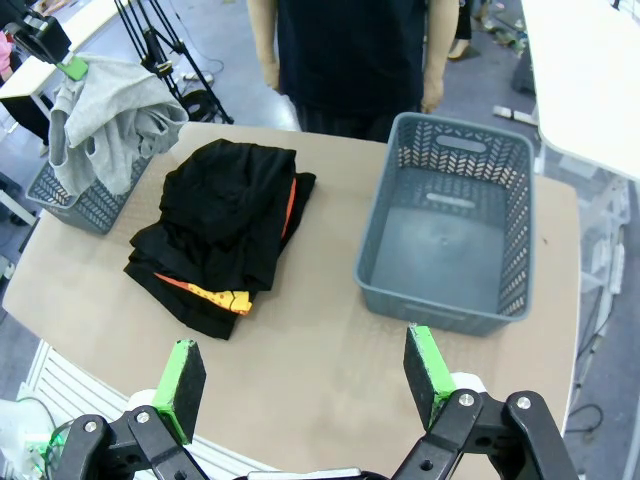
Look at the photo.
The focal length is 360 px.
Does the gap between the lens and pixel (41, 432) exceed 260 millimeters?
yes
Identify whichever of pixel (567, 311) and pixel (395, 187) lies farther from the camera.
pixel (395, 187)
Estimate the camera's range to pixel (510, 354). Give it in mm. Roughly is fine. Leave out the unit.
475
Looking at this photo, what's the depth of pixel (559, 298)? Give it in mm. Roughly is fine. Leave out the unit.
496
